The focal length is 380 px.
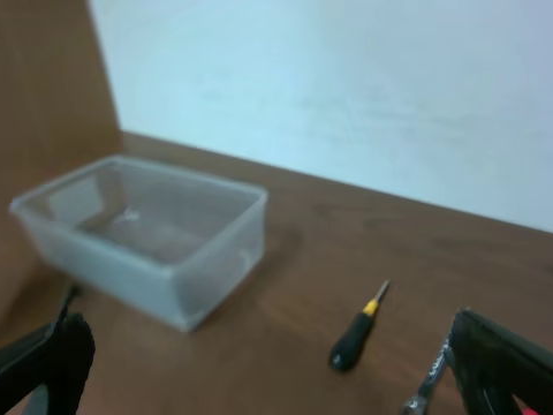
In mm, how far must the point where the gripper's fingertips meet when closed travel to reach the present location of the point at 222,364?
315

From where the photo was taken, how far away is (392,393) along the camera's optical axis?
13.46 inches

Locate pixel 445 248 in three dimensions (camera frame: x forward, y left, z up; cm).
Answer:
(51.4, -23.0, -5.6)

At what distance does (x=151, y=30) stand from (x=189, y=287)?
67.1 cm

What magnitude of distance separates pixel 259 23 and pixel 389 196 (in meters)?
0.378

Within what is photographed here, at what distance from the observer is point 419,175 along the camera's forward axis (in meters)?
0.610

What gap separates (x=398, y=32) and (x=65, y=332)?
0.569m

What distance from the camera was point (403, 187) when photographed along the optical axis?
0.637 m

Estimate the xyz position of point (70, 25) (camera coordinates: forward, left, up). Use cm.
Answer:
(87.9, 49.6, 43.7)

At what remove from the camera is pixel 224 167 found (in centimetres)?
78.4

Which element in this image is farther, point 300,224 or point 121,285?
point 300,224

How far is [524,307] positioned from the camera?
16.43 inches

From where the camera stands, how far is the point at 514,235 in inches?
20.66

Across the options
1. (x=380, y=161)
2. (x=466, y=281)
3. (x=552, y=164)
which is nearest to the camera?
(x=466, y=281)

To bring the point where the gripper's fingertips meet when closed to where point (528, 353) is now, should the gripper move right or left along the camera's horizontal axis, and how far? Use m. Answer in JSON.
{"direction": "right", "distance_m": 0.051}

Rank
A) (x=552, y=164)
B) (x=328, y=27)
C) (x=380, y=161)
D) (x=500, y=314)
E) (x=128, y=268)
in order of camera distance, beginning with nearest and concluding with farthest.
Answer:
(x=128, y=268) → (x=500, y=314) → (x=552, y=164) → (x=328, y=27) → (x=380, y=161)

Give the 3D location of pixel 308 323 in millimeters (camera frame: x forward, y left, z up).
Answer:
(418, -35, -129)

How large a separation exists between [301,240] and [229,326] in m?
0.180

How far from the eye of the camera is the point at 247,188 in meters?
0.487

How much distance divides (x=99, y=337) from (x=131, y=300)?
52mm

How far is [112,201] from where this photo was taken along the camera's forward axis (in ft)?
2.009

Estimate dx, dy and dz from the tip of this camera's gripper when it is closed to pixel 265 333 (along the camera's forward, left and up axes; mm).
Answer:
(315, 10, -104)

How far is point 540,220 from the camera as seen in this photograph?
0.535 m

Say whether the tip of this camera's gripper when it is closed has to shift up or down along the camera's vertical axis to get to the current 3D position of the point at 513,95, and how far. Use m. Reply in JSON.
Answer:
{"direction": "up", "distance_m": 0.179}

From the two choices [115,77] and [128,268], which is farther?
[115,77]

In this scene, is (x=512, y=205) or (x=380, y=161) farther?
(x=380, y=161)

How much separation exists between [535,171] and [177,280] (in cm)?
48.4
